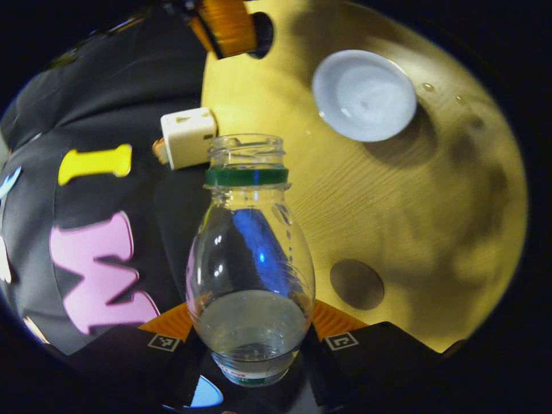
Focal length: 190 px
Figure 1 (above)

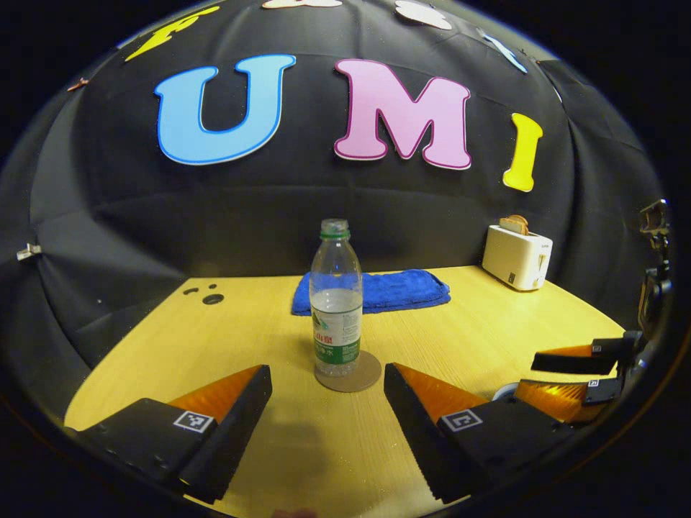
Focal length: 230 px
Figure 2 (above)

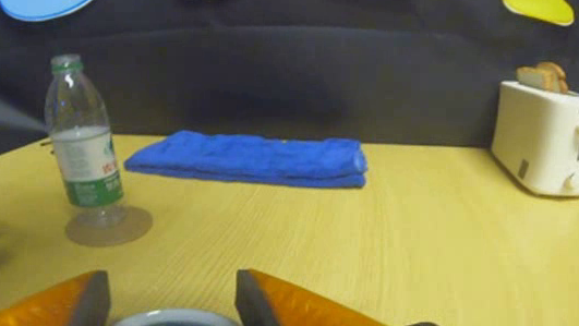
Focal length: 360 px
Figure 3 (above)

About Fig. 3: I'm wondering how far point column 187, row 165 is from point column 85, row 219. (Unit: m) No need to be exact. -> Just about 0.19 m.
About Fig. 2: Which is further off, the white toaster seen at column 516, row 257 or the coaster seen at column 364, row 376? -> The white toaster, it's more distant.
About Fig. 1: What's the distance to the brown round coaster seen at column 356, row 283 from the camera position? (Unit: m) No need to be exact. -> Estimated at 0.20 m.
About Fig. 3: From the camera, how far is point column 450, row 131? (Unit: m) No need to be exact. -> 0.61 m from the camera.
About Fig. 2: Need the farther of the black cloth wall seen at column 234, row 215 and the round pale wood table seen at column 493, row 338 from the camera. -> The black cloth wall, I'd say.
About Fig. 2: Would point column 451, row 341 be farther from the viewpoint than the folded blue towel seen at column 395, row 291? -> No.
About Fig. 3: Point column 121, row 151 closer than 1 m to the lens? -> Yes.
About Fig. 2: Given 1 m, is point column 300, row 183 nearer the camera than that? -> Yes.
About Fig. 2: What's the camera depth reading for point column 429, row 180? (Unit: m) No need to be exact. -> Around 0.51 m.
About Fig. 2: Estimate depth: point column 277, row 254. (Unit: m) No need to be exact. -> Maybe 0.55 m.
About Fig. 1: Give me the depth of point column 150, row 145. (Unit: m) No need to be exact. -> Roughly 0.47 m from the viewpoint.
